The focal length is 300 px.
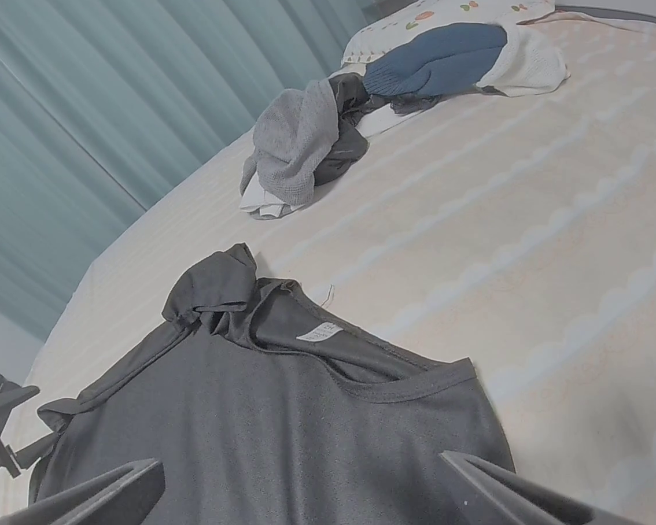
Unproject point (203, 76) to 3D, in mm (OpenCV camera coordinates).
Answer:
(-553, -901, 1252)

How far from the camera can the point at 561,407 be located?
0.12 m

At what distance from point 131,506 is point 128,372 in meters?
0.36

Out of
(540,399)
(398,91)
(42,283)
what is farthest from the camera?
(42,283)

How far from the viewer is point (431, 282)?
22.1 cm

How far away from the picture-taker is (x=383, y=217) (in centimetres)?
30.5

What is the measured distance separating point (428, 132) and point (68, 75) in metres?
1.69

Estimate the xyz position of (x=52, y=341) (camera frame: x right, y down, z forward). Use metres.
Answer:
(-0.967, 0.242, 0.767)

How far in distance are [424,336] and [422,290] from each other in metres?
0.04

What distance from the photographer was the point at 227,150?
3.596 ft

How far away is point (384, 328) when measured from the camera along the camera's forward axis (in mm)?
212

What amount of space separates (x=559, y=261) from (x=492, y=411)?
11.4 cm

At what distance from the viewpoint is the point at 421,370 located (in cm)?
17.2

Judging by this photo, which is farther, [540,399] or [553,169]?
[553,169]

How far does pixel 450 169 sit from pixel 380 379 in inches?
9.34

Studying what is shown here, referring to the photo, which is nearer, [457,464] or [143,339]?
[457,464]

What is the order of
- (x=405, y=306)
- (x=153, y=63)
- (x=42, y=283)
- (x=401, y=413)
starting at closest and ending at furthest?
(x=401, y=413)
(x=405, y=306)
(x=153, y=63)
(x=42, y=283)

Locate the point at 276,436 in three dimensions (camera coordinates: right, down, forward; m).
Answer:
(-0.034, 0.119, 0.182)

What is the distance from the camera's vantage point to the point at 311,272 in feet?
0.97

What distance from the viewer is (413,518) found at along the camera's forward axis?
112mm

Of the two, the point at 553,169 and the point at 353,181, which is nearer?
the point at 553,169

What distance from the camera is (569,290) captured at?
163 mm

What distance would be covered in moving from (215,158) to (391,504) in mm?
1233
